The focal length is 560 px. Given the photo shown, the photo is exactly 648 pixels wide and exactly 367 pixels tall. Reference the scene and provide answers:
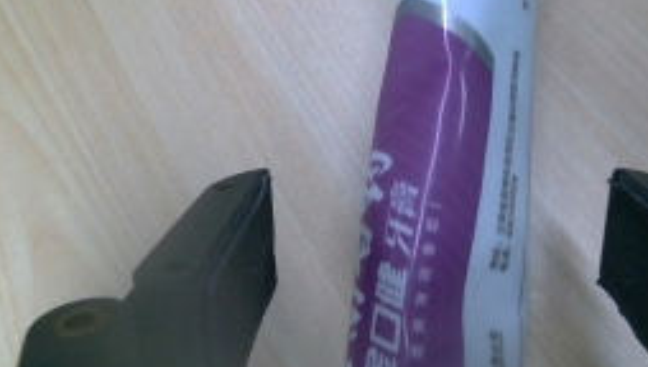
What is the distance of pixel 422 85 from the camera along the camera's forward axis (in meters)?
0.105

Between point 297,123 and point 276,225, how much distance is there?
1.04 inches

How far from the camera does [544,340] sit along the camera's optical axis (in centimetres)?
11.5

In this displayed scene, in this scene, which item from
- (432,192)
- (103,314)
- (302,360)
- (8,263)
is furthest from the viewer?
(8,263)

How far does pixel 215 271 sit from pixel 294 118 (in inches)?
2.95

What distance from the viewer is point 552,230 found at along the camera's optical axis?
121 mm

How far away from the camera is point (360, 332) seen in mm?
96

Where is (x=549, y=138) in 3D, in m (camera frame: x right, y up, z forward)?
(0.054, 0.011, 0.127)

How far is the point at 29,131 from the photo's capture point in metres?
0.155

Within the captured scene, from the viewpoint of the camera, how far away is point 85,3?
0.541 ft

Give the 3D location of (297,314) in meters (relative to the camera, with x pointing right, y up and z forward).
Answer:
(-0.006, -0.030, 0.128)

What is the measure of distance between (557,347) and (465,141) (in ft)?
0.167

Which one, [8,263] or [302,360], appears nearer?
[302,360]

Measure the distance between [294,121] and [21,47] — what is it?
83 mm

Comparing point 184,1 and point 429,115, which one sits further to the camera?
point 184,1

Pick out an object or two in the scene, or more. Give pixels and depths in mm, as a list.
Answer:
- sachet [442,200]: 99 mm

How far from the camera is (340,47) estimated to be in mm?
145

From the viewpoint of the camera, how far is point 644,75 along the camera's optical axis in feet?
0.417
